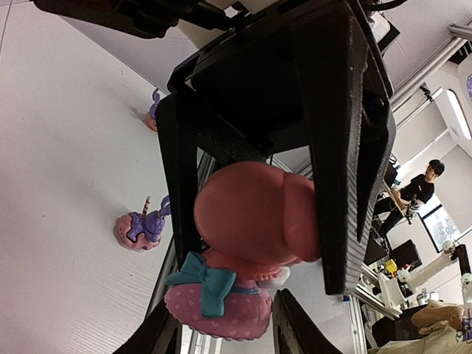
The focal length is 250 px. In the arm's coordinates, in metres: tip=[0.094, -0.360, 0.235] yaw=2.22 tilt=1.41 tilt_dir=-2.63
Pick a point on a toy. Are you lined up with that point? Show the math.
Toy: at (254, 212)
Spot straight below the gripper: (228, 302)
Offset right in the picture: about -0.025 m (as if seen from straight overhead; perspective puts the point's pixel right of the landing spot)
Offset up in the picture: about 0.007 m
Picture right, in the arm's axes = (cos(yaw), sin(yaw)) = (cos(2.22), sin(2.22)) = (-0.605, 0.797)
Picture up, in the arm's axes = (-sin(yaw), cos(yaw)) = (-0.797, -0.605)
Move = offset right * picture right + offset up * picture up = -0.025 * (-0.605, 0.797) + 0.007 * (-0.797, -0.605) = (0.010, -0.024) m
New position = tip + move = (0.094, -0.360) + (0.010, -0.024) = (0.104, -0.384) m
Distance to move = sqrt(0.010^2 + (-0.024)^2) = 0.026 m
Lined up (within 0.02 m)? 0.026 >= 0.02, so no
